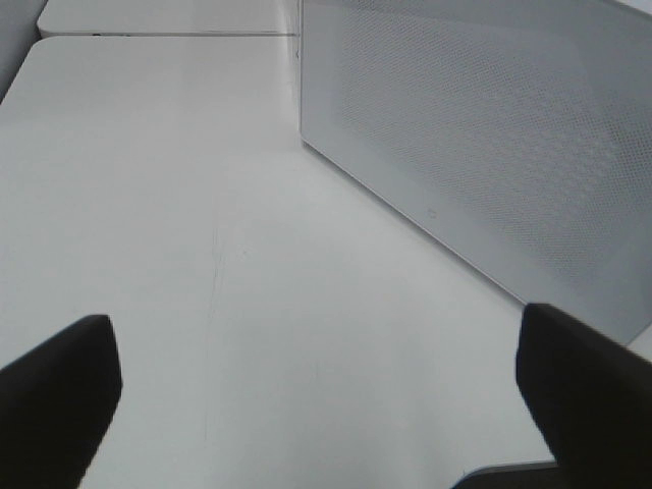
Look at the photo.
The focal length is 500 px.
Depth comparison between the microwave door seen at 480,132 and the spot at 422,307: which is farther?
the spot at 422,307
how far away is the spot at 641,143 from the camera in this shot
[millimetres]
279 millimeters
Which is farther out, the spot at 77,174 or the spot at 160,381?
the spot at 77,174
